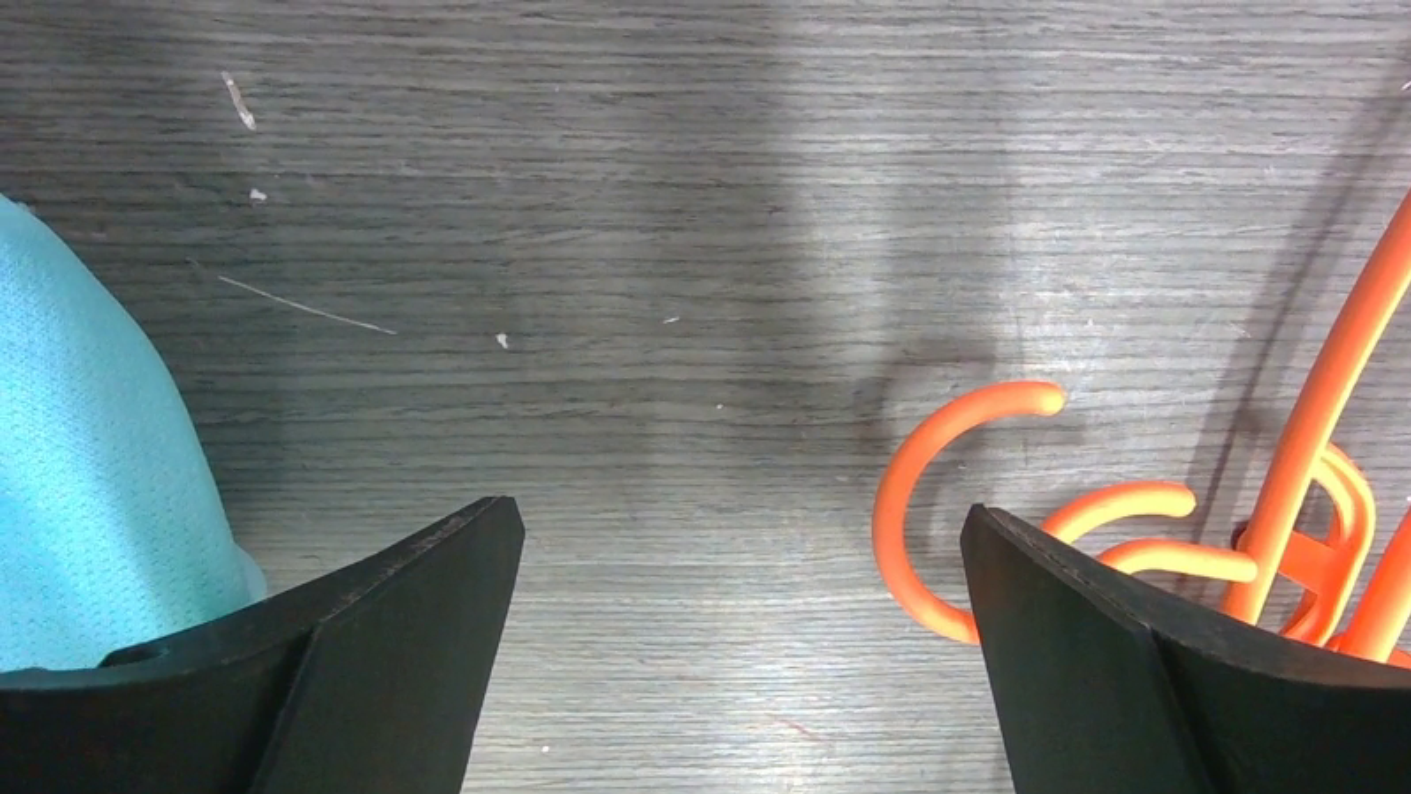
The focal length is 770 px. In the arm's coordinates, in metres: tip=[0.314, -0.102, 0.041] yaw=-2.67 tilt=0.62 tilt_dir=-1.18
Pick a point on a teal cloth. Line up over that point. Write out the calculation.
Teal cloth: pixel (128, 566)
Where the gripper would land: (730, 473)
Offset right in the image ≈ -0.087 m
Offset up in the image ≈ 0.010 m, after correcting for the viewing angle (in raw pixels, the point is below the landing spot)
Image right, in the arm's axes = (cos(yaw), sin(yaw)) = (cos(-2.67), sin(-2.67)) = (-0.891, -0.454)
Image up, in the arm's axes = (-sin(yaw), cos(yaw)) = (0.454, -0.891)
Move = offset right * image right + offset up * image up = -0.087 * (-0.891, -0.454) + 0.010 * (0.454, -0.891) = (0.082, 0.031) m
Goal = tip + move = (0.314, -0.102) + (0.082, 0.031) = (0.396, -0.071) m
Length of the move = sqrt(0.082^2 + 0.031^2) = 0.088 m
Already lined up (within 0.02 m)? 0.088 >= 0.02, so no
